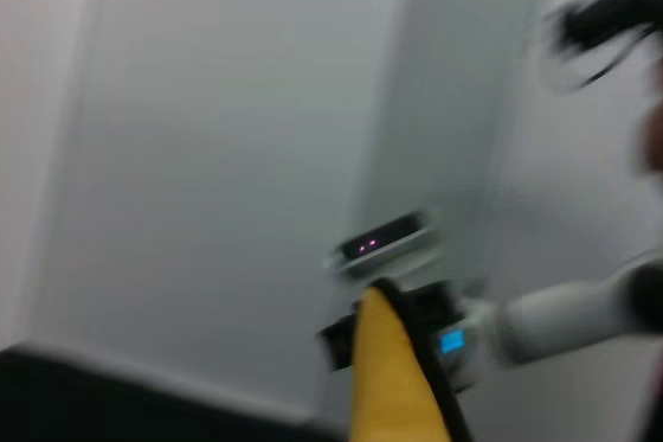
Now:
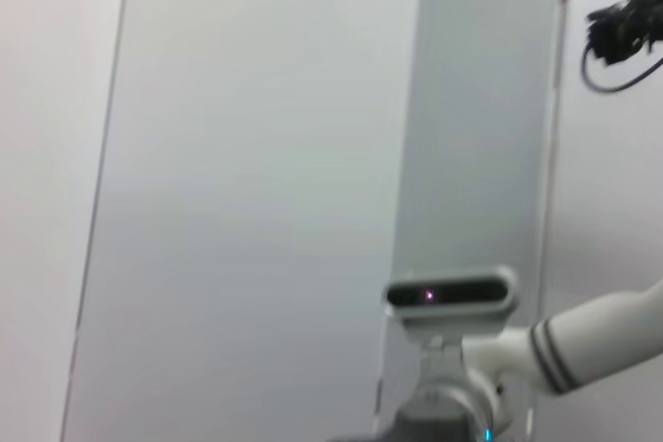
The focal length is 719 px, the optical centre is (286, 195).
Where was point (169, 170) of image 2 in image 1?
[157, 87]
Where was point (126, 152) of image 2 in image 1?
[116, 62]
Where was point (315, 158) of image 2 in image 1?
[302, 98]
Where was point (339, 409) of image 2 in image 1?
[288, 336]
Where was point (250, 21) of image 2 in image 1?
out of view
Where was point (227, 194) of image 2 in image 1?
[211, 121]
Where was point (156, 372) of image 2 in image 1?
[121, 280]
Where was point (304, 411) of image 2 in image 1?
[256, 334]
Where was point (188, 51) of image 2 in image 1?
out of view
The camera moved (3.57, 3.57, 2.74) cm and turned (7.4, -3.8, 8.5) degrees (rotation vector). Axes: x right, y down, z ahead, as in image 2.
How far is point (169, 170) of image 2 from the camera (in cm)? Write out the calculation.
Same point in image 1: (157, 87)
Lens distortion: small
Corrected for the turn = (157, 87) rotated by (-7.4, 3.8, -8.5) degrees = (199, 197)
Disparity in x = 199 − 169 = 30 px
Pixels from centre = 199 − 286 = -87 px
Depth = (focal length × move right − pixels from centre × move ahead) / disparity = (719 × 3.57 − (-87) × 2.74) / 30 = (2566.83 − (-238.38)) / 30 = 2805.21 / 30 = 93.5 cm
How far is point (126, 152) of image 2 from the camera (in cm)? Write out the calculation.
Same point in image 1: (116, 62)
Lens distortion: small
Corrected for the turn = (116, 62) rotated by (-7.4, 3.8, -8.5) degrees = (157, 179)
Disparity in x = 157 − 126 = 31 px
Pixels from centre = 157 − 286 = -129 px
Depth = (focal length × move right − pixels from centre × move ahead) / disparity = (719 × 3.57 − (-129) × 2.74) / 31 = (2566.83 − (-353.46)) / 31 = 2920.29 / 31 = 94.2 cm
